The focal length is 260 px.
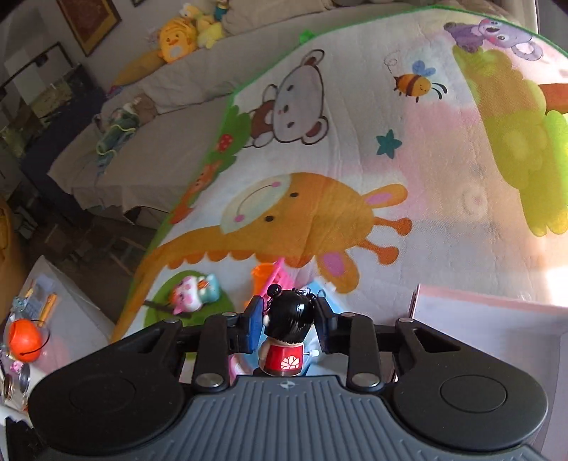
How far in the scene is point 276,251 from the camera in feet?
1.142

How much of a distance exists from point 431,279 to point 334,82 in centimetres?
37.0

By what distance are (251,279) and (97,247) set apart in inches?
59.03

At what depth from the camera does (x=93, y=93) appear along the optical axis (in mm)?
1587

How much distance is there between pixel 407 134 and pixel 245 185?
297 mm

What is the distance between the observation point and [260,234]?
0.378 m

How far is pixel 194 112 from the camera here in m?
1.109

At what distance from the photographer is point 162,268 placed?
410mm

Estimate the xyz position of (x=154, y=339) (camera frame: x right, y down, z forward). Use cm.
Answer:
(-4.5, 3.4, 7.7)

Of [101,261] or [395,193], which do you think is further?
[101,261]

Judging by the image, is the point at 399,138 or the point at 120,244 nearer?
the point at 399,138

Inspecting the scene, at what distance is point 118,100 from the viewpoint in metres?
1.374

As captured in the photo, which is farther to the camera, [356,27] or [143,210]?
[143,210]

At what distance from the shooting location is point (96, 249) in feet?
4.324

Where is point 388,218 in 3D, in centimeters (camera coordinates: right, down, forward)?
(13.2, -2.8, 32.7)

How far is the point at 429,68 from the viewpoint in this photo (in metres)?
0.276

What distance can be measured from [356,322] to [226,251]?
0.310 metres

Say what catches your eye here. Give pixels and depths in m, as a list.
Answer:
- pink box (486, 319): 0.198 m
- small doll keychain (286, 337): 0.123 m
